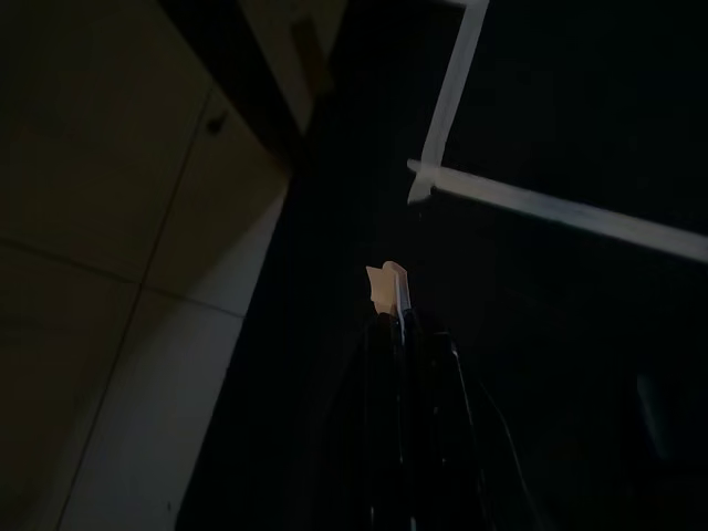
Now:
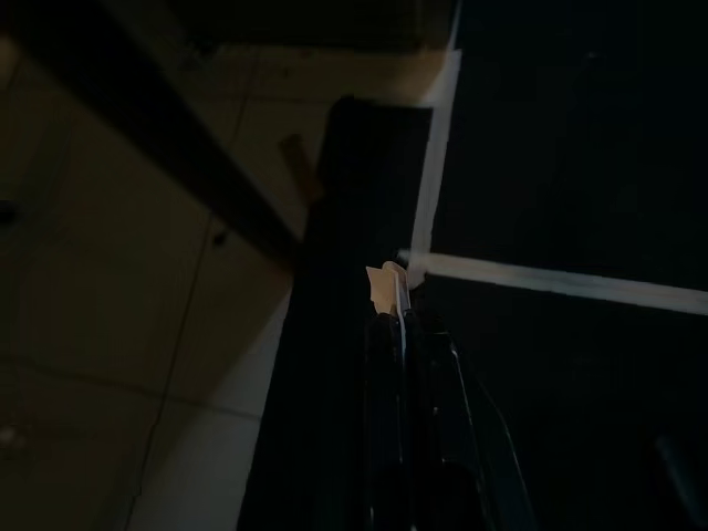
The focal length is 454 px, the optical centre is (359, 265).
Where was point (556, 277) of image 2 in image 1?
[568, 208]
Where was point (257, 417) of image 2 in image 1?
[239, 315]
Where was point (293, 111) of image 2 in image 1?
out of view
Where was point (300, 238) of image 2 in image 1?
[303, 132]
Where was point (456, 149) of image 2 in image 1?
[483, 58]
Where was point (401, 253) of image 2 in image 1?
[409, 164]
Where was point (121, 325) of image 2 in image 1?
[99, 206]
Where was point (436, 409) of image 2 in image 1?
on the gripper
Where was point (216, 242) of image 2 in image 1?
[210, 129]
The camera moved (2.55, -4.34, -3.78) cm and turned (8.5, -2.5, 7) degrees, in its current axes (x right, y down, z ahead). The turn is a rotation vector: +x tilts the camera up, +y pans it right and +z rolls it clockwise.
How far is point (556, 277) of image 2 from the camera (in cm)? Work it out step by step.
Same point in image 1: (568, 208)
Lens distortion: small
Without the rotation = (568, 208) rotated by (-8.5, 2.5, -7) degrees = (585, 249)
Disparity in x = 585 − 556 = 29 px
Pixels from centre = 585 − 359 = 226 px
Depth = (focal length × move right − pixels from centre × move ahead) / disparity = (454 × 2.55 − 226 × (-3.78)) / 29 = (1157.7 − (-854.28)) / 29 = 2011.98 / 29 = 69.4 cm
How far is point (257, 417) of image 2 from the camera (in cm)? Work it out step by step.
Same point in image 1: (239, 315)
Lens distortion: small
Without the rotation = (239, 315) rotated by (-8.5, 2.5, -7) degrees = (268, 397)
Disparity in y = 397 − 417 = -20 px
Pixels from centre = 397 − 265 = 132 px
Depth = (focal length × move down − pixels from centre × move ahead) / disparity = (454 × (-4.34) − 132 × (-3.78)) / (-20) = (-1970.36 − (-498.96)) / (-20) = -1471.4 / (-20) = 73.6 cm
